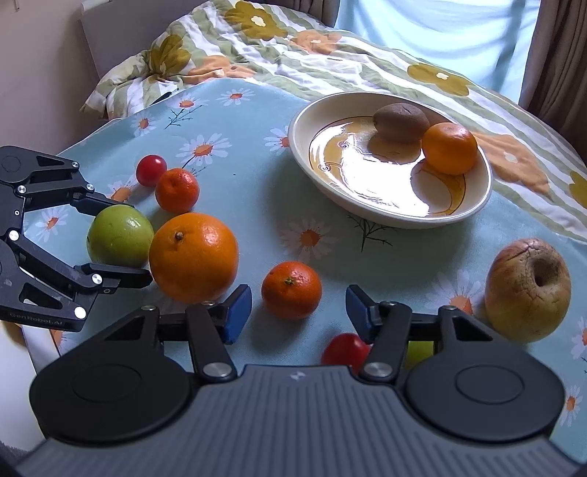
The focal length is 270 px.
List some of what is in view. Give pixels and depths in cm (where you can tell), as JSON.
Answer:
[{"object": "flowered quilt", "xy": [256, 48], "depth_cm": 93.9}, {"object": "wrinkled yellow apple", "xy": [526, 290], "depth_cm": 11.8}, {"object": "green fruit", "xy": [418, 352]}, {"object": "small mandarin", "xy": [291, 290], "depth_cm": 15.0}, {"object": "daisy tablecloth", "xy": [256, 206], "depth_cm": 22.5}]

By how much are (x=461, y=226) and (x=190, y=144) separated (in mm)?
290

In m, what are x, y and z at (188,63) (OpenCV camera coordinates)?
(-0.400, -0.602, 0.824)

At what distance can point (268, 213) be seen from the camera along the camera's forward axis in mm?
219

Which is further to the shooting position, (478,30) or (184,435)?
(478,30)

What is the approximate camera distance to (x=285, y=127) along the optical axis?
11.63 inches

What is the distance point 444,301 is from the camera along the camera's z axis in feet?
0.560

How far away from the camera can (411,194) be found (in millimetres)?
224

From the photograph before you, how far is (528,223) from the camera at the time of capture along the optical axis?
212mm

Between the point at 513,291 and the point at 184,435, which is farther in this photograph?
the point at 513,291

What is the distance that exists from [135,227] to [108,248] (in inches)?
0.96

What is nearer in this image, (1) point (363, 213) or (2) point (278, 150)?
(1) point (363, 213)

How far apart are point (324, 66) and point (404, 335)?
0.984 meters

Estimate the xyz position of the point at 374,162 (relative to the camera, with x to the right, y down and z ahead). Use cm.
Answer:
(7.4, -6.1, 24.9)

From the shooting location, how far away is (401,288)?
179mm

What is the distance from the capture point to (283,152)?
26.8 centimetres

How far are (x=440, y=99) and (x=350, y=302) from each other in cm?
86.2

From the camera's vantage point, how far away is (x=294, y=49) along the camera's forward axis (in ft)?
3.185
